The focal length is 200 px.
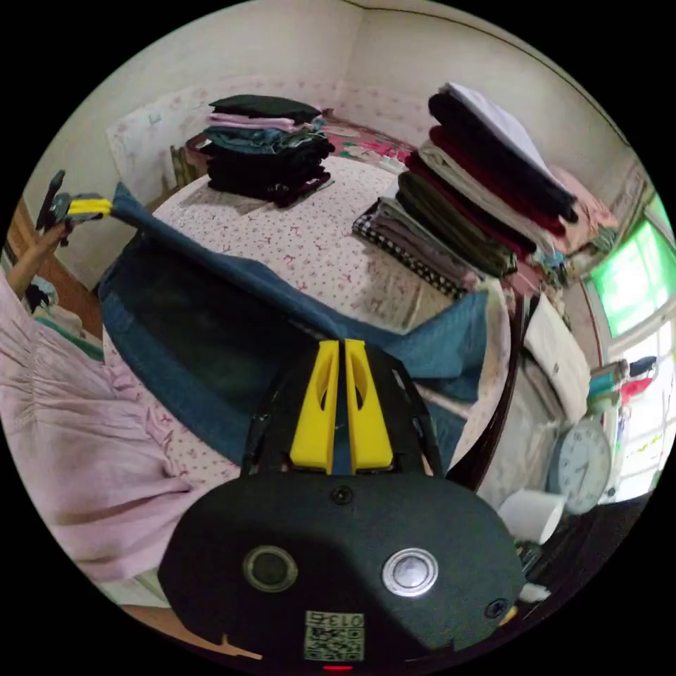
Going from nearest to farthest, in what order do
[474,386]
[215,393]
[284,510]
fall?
[284,510] < [215,393] < [474,386]

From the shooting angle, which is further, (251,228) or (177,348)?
(251,228)

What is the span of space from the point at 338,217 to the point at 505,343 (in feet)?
1.857

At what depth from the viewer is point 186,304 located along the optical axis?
306 millimetres

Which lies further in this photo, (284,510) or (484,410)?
(484,410)

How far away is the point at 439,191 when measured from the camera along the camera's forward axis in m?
0.262

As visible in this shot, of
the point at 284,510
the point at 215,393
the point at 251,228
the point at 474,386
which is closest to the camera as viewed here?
the point at 284,510

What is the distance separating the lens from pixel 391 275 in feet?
1.373

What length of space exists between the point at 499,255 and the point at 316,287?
14.99 inches

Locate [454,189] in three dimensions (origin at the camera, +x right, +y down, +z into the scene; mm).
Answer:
(207, -269, 246)

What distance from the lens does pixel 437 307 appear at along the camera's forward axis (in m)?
0.411

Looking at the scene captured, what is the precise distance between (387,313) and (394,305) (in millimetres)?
28

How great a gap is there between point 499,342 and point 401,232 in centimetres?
37.9

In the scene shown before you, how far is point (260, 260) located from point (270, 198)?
23.0 cm

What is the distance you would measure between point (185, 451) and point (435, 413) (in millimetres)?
432

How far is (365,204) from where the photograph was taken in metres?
0.513

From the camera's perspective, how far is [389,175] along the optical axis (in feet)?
2.116

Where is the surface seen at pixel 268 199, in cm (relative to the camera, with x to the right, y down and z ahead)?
(-19.0, -39.5, 44.0)

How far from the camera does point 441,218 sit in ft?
0.991

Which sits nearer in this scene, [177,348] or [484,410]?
[177,348]

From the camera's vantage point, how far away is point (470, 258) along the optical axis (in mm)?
342

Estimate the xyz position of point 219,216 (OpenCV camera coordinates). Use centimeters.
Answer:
(-31.7, -33.9, 40.8)

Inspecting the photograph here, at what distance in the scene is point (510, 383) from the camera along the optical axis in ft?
1.172
